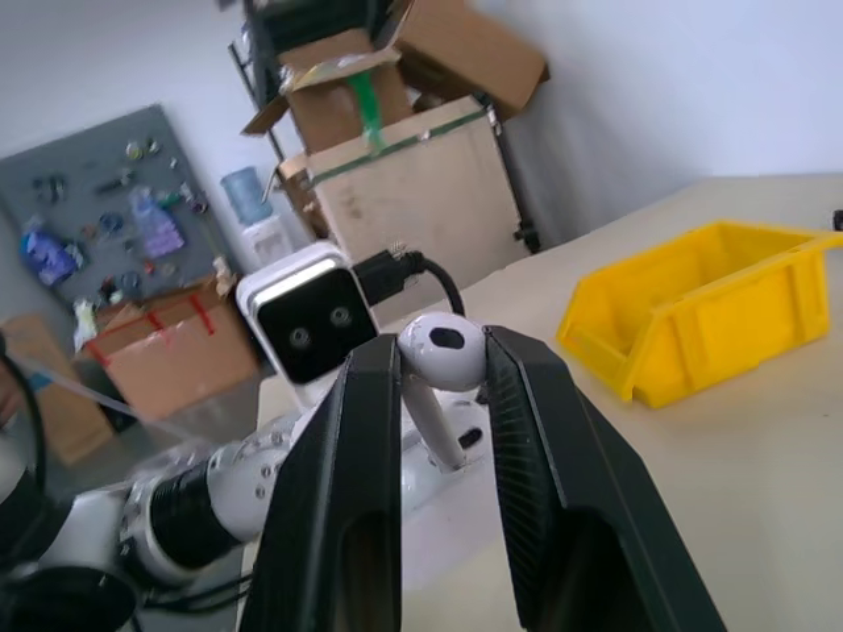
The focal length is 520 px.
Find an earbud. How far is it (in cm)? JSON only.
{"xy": [443, 345], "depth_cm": 10.3}
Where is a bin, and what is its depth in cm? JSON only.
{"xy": [686, 315], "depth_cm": 34.5}
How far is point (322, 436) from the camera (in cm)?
6.8
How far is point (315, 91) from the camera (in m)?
0.940
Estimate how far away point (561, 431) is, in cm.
6.6
